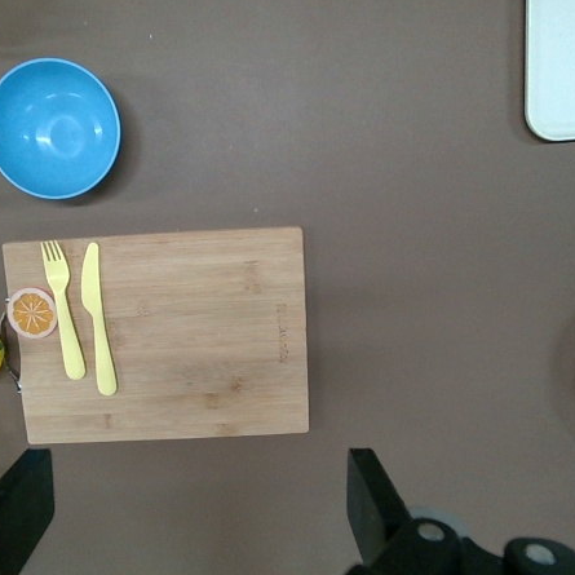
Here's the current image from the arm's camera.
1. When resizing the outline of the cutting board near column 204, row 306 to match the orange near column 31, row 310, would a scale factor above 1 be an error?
yes
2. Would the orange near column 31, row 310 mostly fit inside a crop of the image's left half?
yes
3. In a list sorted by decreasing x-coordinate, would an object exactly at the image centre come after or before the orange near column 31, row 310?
before
